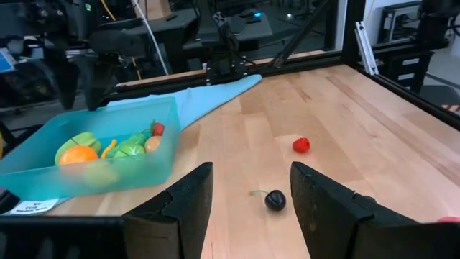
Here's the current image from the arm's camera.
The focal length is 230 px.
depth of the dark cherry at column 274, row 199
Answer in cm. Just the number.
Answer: 27.7
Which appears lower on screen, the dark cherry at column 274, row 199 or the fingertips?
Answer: the dark cherry at column 274, row 199
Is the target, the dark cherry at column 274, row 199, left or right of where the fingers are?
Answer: right
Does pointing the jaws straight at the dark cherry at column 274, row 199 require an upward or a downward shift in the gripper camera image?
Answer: down
